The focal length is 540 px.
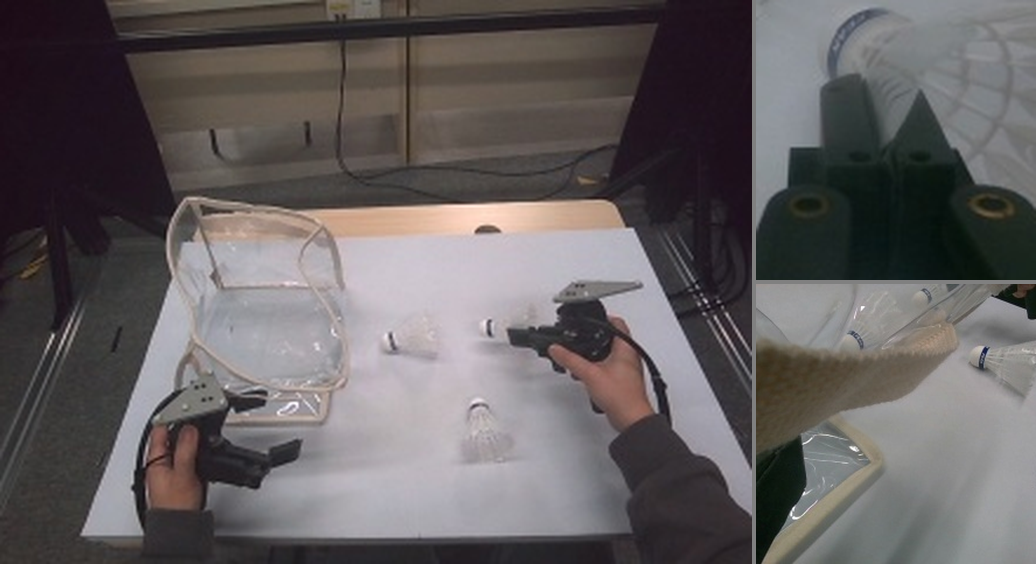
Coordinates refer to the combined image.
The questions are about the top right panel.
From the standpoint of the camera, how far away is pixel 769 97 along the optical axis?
182mm

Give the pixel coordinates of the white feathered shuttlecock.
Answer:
[1022, 87]

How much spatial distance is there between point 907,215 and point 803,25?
13.2 cm

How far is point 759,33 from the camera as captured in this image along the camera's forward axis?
0.197 metres

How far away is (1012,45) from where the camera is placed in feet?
0.501

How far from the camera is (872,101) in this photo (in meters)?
0.120

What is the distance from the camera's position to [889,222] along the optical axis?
0.086 m

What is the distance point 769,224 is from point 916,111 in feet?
0.140

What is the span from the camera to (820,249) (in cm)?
6.6

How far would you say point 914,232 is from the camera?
84 millimetres

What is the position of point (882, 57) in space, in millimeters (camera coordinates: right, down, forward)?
(-4, -23, 146)

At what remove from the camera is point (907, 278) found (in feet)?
0.283

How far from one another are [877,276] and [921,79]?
0.230 feet

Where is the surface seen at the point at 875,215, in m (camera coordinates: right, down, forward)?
(-0.004, 0.011, 0.085)
